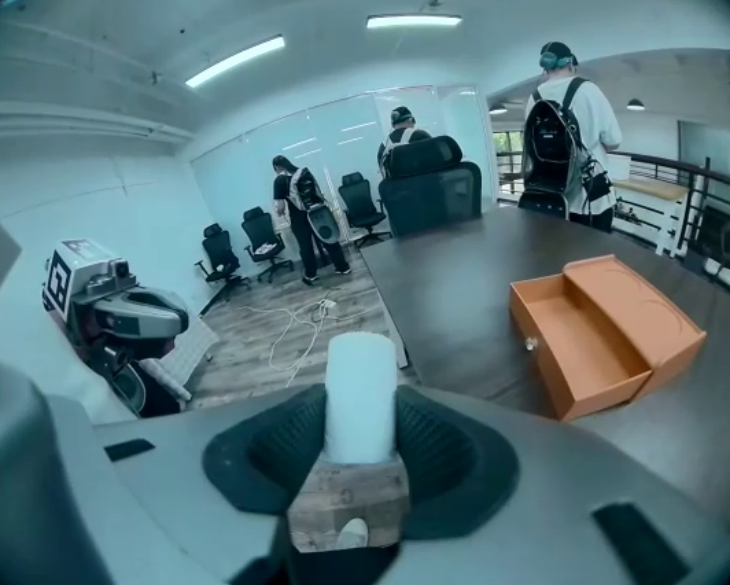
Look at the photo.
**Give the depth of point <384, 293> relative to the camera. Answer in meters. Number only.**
0.546

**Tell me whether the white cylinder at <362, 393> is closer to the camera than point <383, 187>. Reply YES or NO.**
YES

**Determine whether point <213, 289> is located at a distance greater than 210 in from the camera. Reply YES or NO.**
NO

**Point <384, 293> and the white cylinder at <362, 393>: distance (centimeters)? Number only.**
44.7

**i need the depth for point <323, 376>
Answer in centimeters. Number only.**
131.4

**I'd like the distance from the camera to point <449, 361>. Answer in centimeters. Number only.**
31.9

